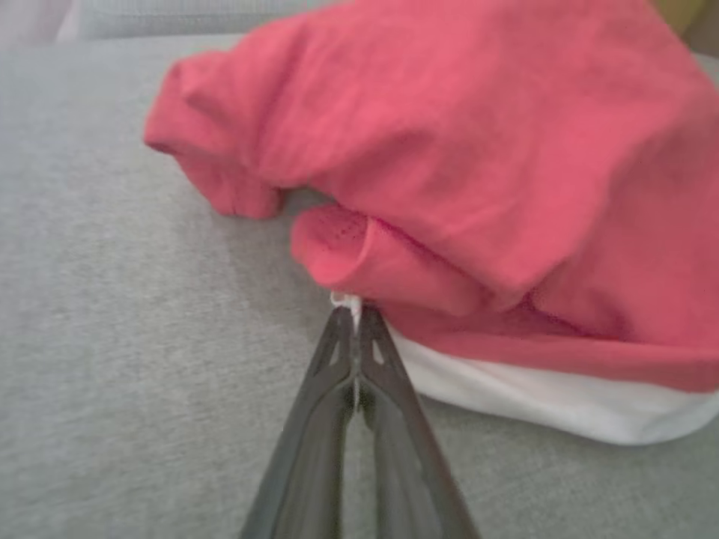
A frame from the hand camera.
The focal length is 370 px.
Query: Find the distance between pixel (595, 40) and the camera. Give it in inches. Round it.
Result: Roughly 4 in
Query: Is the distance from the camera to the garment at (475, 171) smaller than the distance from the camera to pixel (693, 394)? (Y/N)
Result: Y
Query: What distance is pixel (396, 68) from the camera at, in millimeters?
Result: Roughly 83 mm
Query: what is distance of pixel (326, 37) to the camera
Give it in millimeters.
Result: Roughly 84 mm
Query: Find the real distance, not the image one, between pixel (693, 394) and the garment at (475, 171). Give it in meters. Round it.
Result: Roughly 0.10 m
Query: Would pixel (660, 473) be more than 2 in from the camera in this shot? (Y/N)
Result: Y
